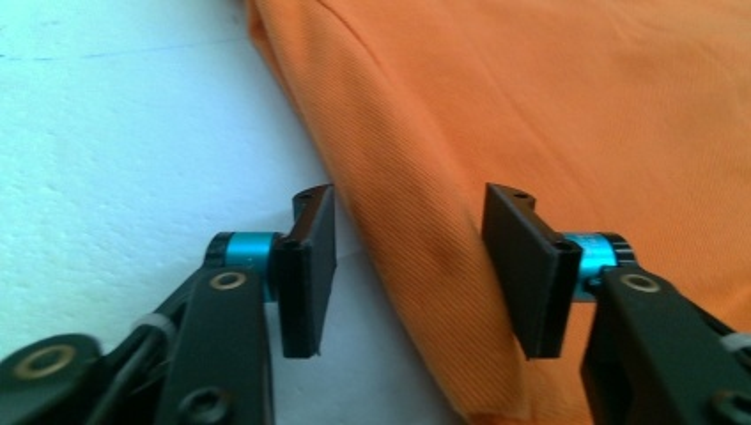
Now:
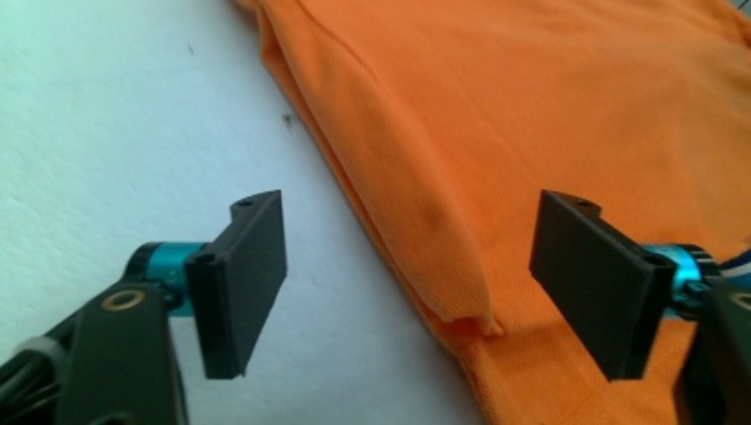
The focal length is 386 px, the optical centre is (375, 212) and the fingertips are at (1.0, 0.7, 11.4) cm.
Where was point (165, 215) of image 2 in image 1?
[218, 206]
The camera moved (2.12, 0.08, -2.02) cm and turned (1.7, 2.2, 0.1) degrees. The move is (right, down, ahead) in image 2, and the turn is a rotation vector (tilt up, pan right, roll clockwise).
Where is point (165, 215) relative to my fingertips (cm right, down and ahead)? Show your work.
Same point in image 1: (218, 206)
Lens distortion: small
Without the rotation = (218, 206) rotated by (-1.7, -2.2, -0.1) degrees = (200, 218)
Shift in x = 200 - 165 = 35 px
Pixels from centre = 200 - 375 = -175 px
Depth = (focal length * move right - pixels from centre * move ahead) / shift = (386 * 2.12 - (-175) * (-2.02)) / 35 = (818.32 - 353.5) / 35 = 464.82 / 35 = 13.3 cm
Right of the camera = (x - centre x) * depth / focal length = (165 - 375) * 13.3 / 386 = -7.2 cm
Down from the camera = (y - centre y) * depth / focal length = (215 - 212) * 13.3 / 386 = 0.1 cm
Offset = (right, down, depth) - fingertips = (-7.2, 0.1, 13.3) - (1.0, 0.7, 11.4) = (-8.2, -0.6, 1.9) cm
Between the fingers? no
